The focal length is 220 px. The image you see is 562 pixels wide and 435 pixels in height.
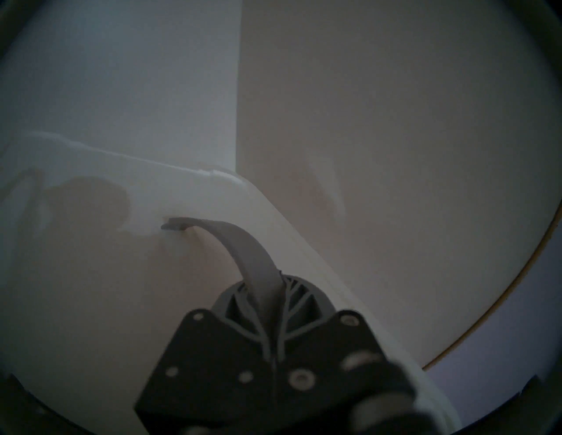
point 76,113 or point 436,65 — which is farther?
point 76,113

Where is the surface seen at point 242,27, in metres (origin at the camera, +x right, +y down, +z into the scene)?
(-0.063, -0.339, 0.341)

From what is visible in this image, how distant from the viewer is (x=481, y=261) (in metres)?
0.19

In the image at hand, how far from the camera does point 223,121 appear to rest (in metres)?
0.43

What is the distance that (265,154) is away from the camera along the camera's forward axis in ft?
1.33

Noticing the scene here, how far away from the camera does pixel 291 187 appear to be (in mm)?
381

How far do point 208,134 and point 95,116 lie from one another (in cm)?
20.2

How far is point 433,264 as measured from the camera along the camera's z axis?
0.23 meters

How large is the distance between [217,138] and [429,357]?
54.1cm

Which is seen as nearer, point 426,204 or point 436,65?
point 436,65

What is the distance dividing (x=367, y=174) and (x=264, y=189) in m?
0.23

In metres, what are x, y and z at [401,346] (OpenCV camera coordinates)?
(0.194, 0.208, 0.299)

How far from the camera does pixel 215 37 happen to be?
1.086ft

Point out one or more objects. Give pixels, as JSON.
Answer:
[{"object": "white lid", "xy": [90, 273]}]

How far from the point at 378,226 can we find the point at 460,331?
17.5 cm

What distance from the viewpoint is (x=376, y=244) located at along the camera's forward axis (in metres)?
0.29

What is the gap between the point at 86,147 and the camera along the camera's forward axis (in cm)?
28.9

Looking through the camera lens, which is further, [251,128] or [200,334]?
[251,128]
